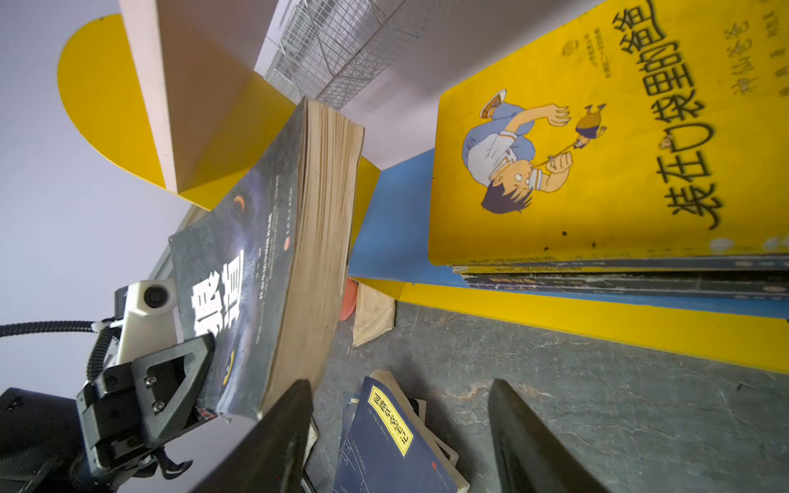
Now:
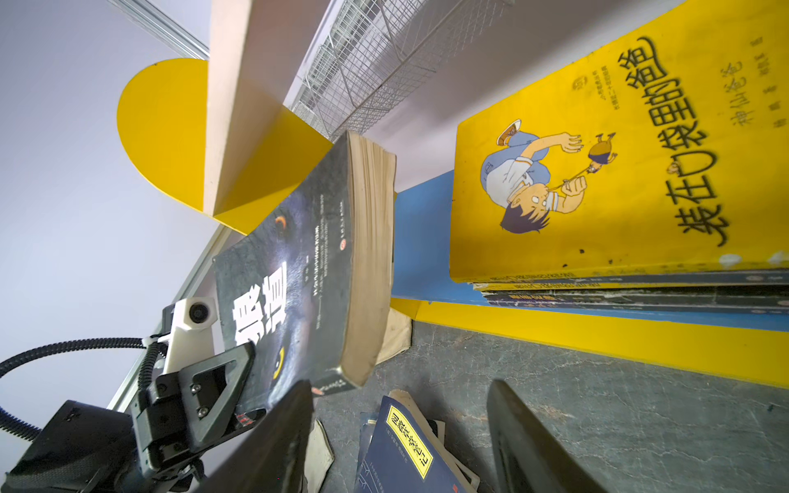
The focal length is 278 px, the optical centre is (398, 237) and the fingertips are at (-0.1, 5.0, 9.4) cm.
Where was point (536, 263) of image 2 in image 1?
[517, 245]
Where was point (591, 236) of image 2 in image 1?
[575, 217]
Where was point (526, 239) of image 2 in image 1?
[507, 220]
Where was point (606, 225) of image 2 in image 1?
[591, 206]
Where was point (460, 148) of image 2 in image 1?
[442, 121]
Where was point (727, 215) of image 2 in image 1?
[721, 195]
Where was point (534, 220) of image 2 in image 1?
[516, 200]
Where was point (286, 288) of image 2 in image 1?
[241, 281]
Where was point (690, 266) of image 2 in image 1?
[677, 251]
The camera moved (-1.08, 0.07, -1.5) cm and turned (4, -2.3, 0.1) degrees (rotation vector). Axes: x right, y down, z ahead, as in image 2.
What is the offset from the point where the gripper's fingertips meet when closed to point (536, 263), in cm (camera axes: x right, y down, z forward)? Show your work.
Same point in image 1: (517, 245)
Lens distortion: small
Without the rotation = (517, 245) rotated by (-4, 2.3, -0.1) degrees = (531, 265)
Parallax in x = 531 - 536 = -5 px, too small to triangulate
Depth: about 18.0 cm
Right of the camera = (x - centre x) * depth / focal length = (536 - 398) * 18.0 / 278 = 8.9 cm
Down from the camera = (y - centre y) * depth / focal length = (263 - 237) * 18.0 / 278 = 1.7 cm
From the fingertips = (right, down, depth) - fingertips = (8.9, 1.7, 18.0) - (-0.1, 5.0, 9.4) = (9.0, -3.3, 8.6) cm
If I closed now, would that point be between the fingertips? no
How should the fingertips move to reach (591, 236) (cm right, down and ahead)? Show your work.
Same point in image 1: (575, 217)
Lens distortion: small
Without the rotation = (575, 217) rotated by (-4, 2.3, -0.1) degrees = (591, 236)
Parallax in x = 591 - 591 = 0 px, too small to triangulate
Depth: about 15.8 cm
Right of the camera = (x - centre x) * depth / focal length = (591 - 398) * 15.8 / 278 = 11.0 cm
Down from the camera = (y - centre y) * depth / focal length = (236 - 237) * 15.8 / 278 = -0.1 cm
From the fingertips = (right, down, depth) - fingertips = (11.0, -0.1, 15.8) - (-0.1, 5.0, 9.4) = (11.1, -5.1, 6.4) cm
If I closed now, would that point be between the fingertips? no
